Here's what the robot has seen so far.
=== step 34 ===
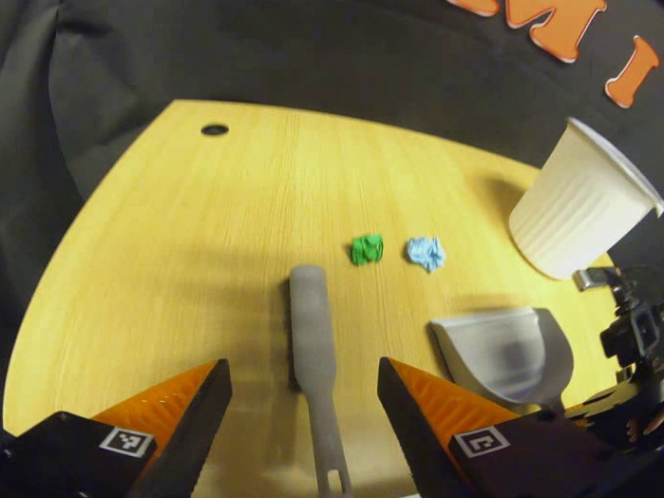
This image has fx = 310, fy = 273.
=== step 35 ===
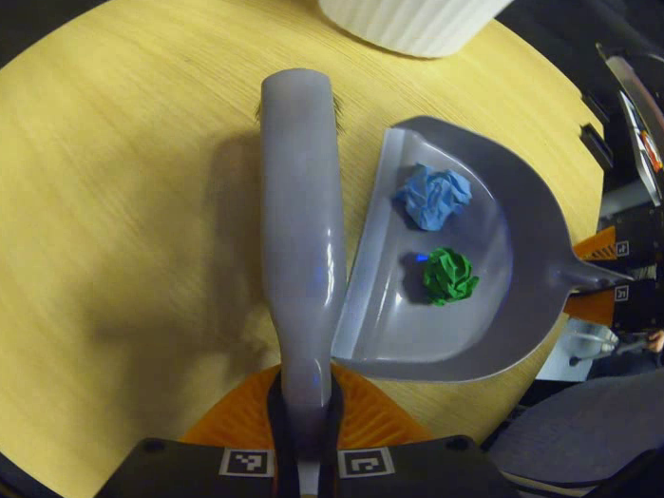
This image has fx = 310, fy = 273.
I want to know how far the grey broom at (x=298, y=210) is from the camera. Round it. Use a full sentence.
Along the camera's viewing axis, the grey broom at (x=298, y=210) is 11 centimeters out.
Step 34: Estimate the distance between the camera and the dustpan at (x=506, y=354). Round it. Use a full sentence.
From where the picture was taken, the dustpan at (x=506, y=354) is about 27 centimeters away.
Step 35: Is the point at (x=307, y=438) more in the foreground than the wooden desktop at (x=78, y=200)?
Yep
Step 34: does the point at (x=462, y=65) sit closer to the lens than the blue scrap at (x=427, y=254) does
Nope
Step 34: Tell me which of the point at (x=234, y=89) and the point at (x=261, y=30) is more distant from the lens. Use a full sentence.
Between the point at (x=234, y=89) and the point at (x=261, y=30), the more distant from the lens is the point at (x=234, y=89).
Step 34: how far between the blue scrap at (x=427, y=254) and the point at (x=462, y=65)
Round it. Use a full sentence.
Taking depth into account, the blue scrap at (x=427, y=254) and the point at (x=462, y=65) are 42 centimeters apart.
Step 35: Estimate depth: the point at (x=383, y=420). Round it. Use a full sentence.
The point at (x=383, y=420) is at a depth of 9 centimeters.
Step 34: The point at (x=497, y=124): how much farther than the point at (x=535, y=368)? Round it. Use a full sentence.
From the viewpoint, the point at (x=497, y=124) is farther than the point at (x=535, y=368) by approximately 29 centimeters.
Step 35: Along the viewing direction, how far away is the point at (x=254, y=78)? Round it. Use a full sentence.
Measured from the camera, the point at (x=254, y=78) is 22 centimeters away.
